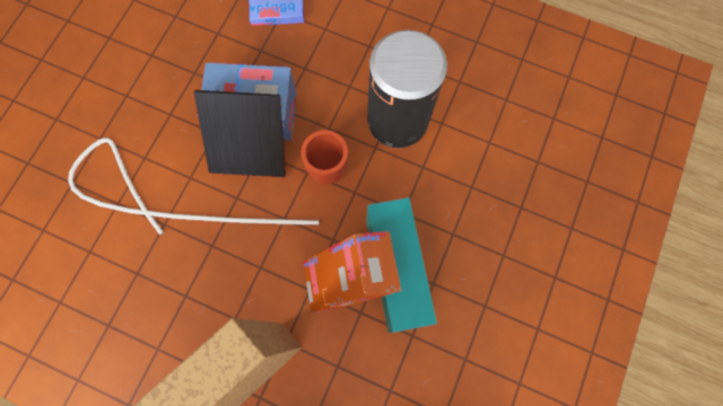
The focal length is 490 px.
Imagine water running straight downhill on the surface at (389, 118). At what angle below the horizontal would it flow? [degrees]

90

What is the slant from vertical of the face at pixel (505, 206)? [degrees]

90

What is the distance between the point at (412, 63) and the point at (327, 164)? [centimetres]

15

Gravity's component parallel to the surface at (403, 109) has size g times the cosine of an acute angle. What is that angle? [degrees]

0

